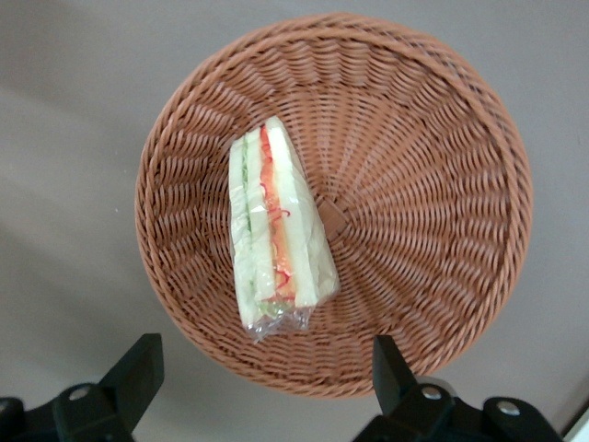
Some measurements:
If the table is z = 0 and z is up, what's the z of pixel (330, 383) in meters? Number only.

0.052

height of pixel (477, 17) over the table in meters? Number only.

0.000

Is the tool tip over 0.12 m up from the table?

yes

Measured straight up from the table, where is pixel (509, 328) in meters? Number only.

0.000

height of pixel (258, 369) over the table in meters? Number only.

0.051

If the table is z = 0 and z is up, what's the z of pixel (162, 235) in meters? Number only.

0.043

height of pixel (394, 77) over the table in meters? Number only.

0.035

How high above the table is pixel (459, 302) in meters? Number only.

0.042

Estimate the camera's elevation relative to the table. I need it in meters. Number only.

0.311

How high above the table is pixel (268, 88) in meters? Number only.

0.023

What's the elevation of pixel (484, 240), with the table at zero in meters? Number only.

0.041

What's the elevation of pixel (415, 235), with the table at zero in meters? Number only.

0.020

